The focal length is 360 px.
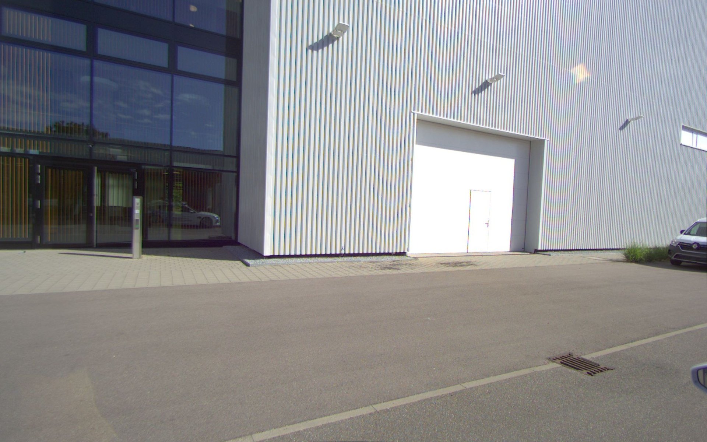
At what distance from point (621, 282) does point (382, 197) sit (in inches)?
254

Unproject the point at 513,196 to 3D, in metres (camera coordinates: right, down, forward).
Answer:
(6.42, -1.05, 14.79)

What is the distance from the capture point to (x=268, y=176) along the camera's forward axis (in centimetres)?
935

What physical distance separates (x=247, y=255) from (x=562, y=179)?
1312 cm

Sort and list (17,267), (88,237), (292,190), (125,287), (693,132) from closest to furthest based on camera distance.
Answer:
(125,287)
(17,267)
(292,190)
(88,237)
(693,132)

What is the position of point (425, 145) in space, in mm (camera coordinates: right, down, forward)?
(2378, -2590, 12507)

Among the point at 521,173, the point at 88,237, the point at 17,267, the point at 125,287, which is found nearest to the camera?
the point at 125,287

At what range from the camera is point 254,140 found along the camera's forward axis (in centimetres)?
1023

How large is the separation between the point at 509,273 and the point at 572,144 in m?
9.32

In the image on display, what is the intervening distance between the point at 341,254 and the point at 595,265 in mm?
8076

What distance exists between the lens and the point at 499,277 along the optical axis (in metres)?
8.59

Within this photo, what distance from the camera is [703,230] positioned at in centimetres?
1393

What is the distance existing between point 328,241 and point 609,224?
1446cm

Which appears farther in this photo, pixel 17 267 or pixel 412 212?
pixel 412 212

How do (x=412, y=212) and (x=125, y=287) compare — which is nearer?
(x=125, y=287)

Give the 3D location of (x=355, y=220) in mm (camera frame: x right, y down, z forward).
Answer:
(-19, -94, 10584)

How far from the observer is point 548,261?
11.7 metres

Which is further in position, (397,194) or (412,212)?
(412,212)

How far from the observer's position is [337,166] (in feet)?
33.5

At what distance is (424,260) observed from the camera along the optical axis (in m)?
10.4

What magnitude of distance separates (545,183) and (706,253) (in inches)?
212

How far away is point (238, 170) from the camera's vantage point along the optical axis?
12.4 m

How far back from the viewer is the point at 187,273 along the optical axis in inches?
293
